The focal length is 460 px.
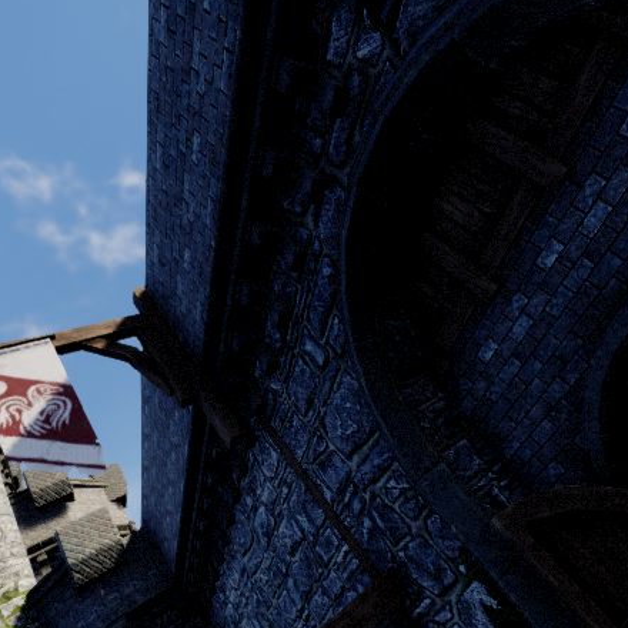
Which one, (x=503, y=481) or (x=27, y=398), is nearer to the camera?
(x=503, y=481)

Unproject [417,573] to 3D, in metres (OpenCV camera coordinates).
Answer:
(1.34, 3.28, 5.68)

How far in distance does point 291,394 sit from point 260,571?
16.7ft

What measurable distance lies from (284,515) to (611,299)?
6552 mm

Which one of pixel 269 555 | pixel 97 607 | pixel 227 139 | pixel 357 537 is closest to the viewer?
pixel 227 139

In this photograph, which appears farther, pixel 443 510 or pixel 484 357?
pixel 484 357

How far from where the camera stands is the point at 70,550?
13.9 meters

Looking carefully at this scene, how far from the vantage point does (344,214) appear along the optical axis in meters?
4.82

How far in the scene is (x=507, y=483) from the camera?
5.20 metres

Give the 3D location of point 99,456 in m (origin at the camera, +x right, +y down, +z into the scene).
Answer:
(-2.90, 1.96, 6.68)

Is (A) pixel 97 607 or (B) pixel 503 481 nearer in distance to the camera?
(B) pixel 503 481

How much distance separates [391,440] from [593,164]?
3.43 meters

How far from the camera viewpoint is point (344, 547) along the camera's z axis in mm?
6876

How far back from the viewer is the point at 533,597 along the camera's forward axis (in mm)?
4097

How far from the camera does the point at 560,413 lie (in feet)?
15.2

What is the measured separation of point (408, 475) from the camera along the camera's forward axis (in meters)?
5.00

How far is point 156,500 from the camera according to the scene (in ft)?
43.8

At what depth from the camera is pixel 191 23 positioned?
230 inches

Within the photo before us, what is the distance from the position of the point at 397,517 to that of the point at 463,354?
7.34 ft

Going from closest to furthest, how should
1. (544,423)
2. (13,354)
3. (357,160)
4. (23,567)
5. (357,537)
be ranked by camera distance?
(357,160)
(544,423)
(357,537)
(13,354)
(23,567)

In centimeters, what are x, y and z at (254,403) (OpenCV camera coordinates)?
(-93, 148, 771)

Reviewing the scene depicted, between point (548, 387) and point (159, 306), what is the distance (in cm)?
728

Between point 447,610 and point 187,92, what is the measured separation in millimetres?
7395
